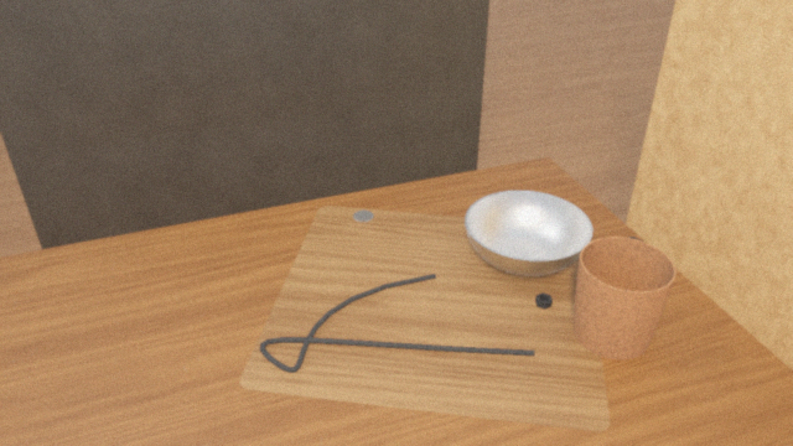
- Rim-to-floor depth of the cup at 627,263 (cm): 8.7 cm
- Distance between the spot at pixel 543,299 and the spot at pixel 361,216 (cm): 26.0 cm
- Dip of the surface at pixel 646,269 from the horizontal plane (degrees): 87 deg
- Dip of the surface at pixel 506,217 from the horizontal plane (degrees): 50 deg
